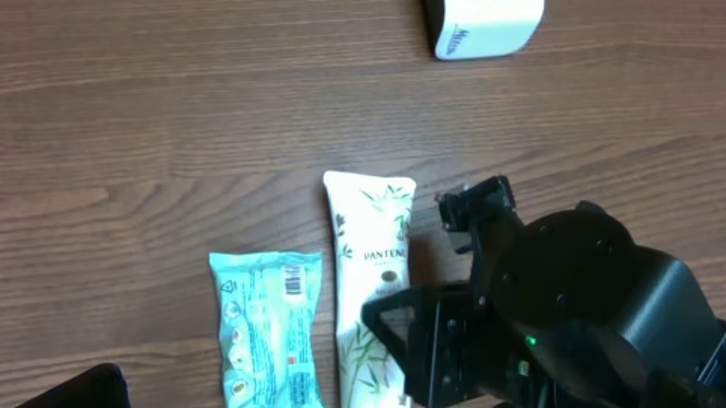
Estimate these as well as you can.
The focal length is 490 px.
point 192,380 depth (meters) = 0.362
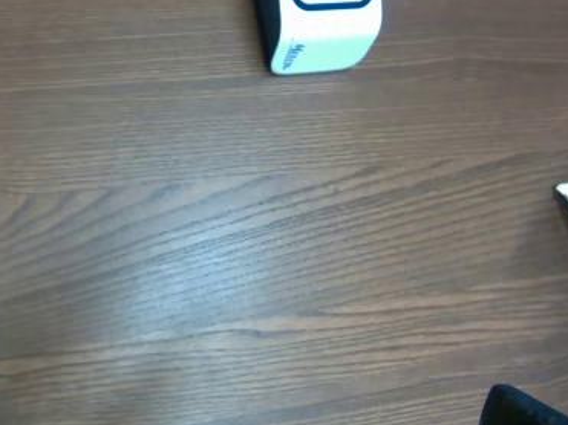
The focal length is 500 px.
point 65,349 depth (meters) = 0.349
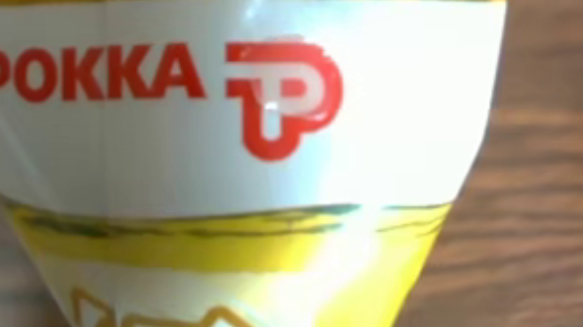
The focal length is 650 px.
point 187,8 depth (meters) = 0.051
